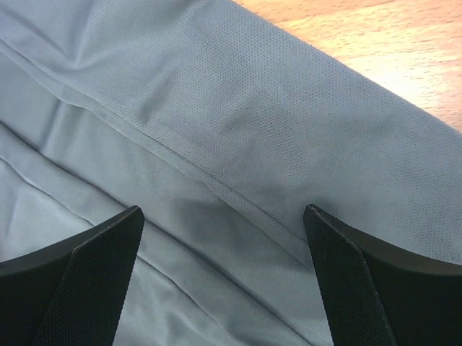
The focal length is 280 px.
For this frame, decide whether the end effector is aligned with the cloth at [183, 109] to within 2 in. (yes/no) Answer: yes
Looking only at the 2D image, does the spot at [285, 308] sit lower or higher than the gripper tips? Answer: lower
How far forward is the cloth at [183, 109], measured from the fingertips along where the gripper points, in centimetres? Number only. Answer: 5.5
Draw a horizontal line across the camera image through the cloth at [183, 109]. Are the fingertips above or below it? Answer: below
